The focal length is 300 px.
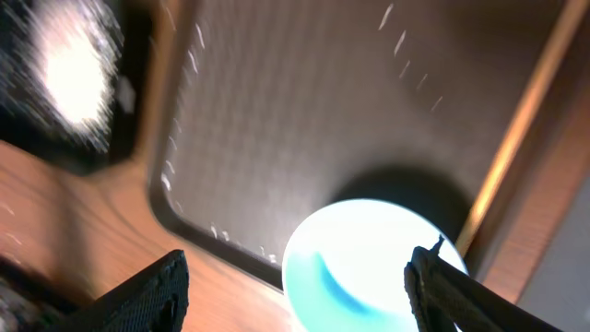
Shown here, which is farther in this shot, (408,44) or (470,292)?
(408,44)

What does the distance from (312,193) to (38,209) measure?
0.378 meters

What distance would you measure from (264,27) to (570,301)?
0.978 ft

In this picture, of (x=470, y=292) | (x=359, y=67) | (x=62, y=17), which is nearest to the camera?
(x=470, y=292)

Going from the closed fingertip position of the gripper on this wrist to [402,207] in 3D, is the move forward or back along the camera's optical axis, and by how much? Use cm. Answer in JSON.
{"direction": "forward", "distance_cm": 13.3}

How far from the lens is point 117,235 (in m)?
0.341

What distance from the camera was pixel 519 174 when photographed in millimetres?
200

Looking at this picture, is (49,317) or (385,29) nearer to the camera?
(385,29)

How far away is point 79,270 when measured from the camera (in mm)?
373

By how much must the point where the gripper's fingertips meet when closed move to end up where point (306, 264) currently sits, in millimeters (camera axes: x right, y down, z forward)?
(11, 44, 143)

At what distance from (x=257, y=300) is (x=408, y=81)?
235 mm

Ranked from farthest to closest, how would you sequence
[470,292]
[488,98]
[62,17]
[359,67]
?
[62,17] > [359,67] > [488,98] > [470,292]

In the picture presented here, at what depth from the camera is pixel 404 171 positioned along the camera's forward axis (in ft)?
0.739

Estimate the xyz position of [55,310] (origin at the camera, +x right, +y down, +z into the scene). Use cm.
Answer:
(-31.7, 19.5, 39.7)

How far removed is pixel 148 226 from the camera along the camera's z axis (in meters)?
0.322

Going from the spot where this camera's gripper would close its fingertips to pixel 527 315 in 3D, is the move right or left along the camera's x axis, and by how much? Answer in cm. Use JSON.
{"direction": "right", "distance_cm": 4.5}

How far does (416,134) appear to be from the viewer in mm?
219

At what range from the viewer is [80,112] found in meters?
0.340

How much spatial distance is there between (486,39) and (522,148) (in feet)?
0.251

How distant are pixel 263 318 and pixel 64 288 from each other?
0.945ft

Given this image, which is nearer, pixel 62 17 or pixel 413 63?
pixel 413 63

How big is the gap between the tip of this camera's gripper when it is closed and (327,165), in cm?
15.7

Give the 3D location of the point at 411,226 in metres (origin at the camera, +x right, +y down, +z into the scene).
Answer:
(0.089, 0.046, 0.223)

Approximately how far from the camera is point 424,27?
0.210m

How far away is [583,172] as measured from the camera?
18.8cm

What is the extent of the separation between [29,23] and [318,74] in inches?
14.35

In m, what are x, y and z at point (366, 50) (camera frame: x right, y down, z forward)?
(0.056, -0.086, 0.225)
